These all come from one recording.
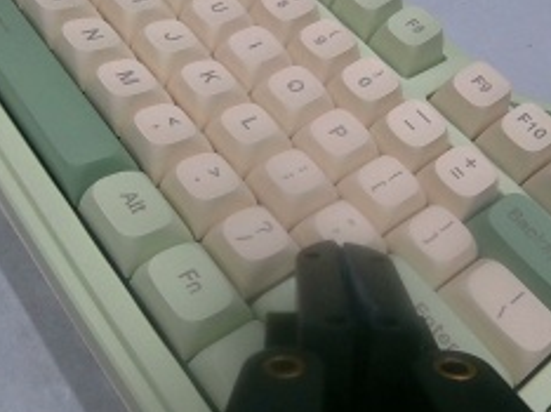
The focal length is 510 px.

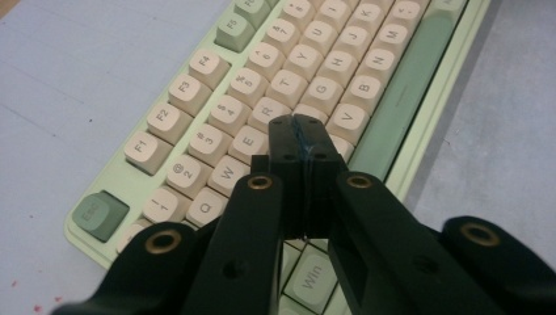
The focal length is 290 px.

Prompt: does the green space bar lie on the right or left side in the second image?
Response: right

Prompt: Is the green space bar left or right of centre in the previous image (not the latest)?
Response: left

